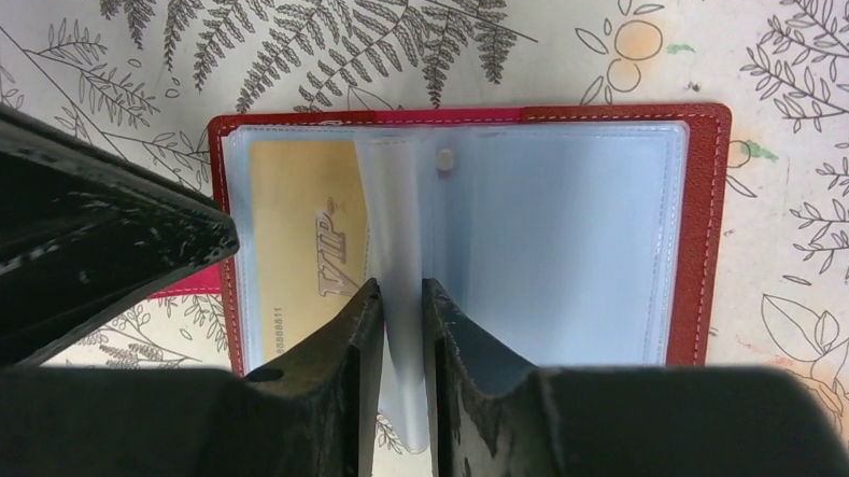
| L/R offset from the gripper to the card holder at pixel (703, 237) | 9.0 cm to the right. |
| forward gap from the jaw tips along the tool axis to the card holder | 0.6 cm. |
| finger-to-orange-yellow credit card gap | 4.1 cm. |
